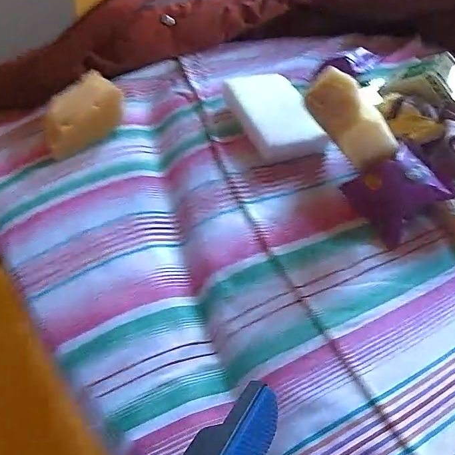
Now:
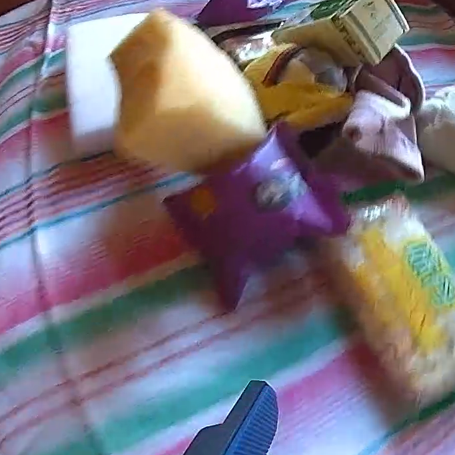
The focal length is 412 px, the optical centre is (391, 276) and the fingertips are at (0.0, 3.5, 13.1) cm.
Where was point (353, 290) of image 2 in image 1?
out of view
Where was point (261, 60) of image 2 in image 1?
[383, 105]
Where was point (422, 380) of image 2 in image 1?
out of view
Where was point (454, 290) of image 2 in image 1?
out of view
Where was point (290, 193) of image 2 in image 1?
[425, 174]
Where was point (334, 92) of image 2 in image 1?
[432, 121]
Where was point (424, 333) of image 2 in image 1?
out of view
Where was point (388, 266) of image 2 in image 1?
out of view
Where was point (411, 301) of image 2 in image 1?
out of view
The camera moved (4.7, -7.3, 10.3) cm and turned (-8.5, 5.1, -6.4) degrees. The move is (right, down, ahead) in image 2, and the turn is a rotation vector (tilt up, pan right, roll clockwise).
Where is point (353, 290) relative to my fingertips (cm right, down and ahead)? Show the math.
In image 1: out of view, so can't triangulate
Estimated depth ≈ 16.8 cm
Right of the camera = (x - centre x) · depth / focal length = (353 - 391) · 16.8 / 412 = -1.5 cm
Down from the camera = (y - centre y) · depth / focal length = (290 - 276) · 16.8 / 412 = 0.6 cm
Offset = (right, down, depth) - fingertips = (-1.5, 0.6, 16.8) - (0.0, 3.5, 13.1) = (-1.5, -2.9, 3.7) cm
Between the fingers? no
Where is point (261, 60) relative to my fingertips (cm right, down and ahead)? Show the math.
In image 1: (383, 105)
Lens distortion: too large to triangulate
Estimated depth ≈ 17.5 cm
Right of the camera ≈ -6.4 cm
Down from the camera ≈ -10.6 cm
Offset = (right, down, depth) - fingertips = (-6.4, -10.6, 17.5) - (0.0, 3.5, 13.1) = (-6.4, -14.1, 4.4) cm
Between the fingers? no
